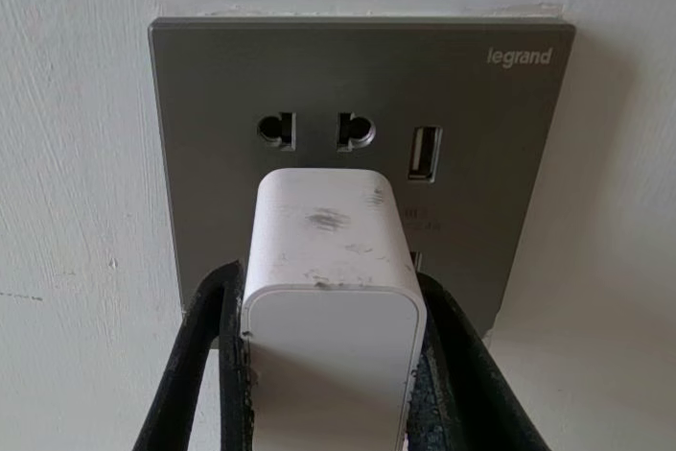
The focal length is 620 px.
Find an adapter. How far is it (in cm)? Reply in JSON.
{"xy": [335, 343], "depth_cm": 10.3}
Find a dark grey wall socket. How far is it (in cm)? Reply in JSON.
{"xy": [361, 74], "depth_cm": 12.5}
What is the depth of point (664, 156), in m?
0.14
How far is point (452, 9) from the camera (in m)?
0.12
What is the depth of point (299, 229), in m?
0.11
